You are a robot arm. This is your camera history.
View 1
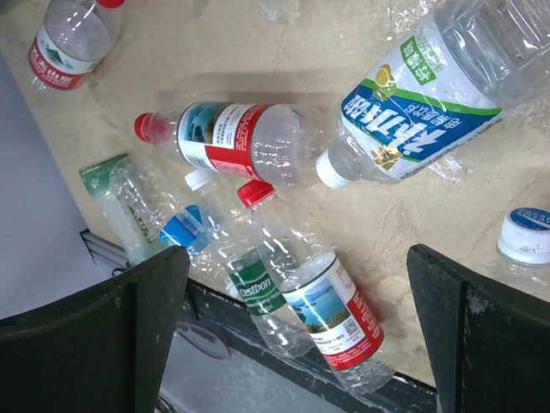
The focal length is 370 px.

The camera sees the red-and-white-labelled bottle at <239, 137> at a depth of 284mm.
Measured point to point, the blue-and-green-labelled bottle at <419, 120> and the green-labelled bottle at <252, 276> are 249mm apart.
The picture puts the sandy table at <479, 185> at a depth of 241mm.
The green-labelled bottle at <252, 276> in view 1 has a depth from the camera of 381mm.
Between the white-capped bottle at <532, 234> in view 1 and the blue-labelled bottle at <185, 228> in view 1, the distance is 354mm.
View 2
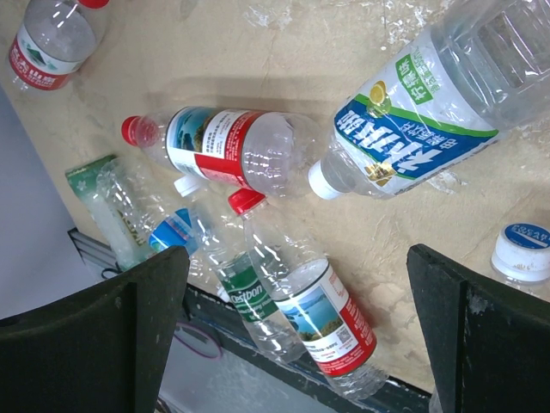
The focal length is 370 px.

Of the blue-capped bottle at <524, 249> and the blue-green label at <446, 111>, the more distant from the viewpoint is the blue-capped bottle.
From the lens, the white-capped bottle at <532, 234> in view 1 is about 190mm away.
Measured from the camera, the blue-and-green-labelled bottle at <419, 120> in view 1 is 182mm away.
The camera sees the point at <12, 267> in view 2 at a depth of 776mm.
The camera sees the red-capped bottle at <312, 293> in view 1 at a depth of 324mm.
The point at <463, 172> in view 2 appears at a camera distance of 235mm.
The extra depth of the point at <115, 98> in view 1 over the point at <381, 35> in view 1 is 257mm.
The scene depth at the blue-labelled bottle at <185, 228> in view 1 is 446mm.
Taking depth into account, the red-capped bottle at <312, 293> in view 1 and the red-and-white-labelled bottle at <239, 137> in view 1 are 147mm apart.
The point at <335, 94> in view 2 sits 269mm from the camera.
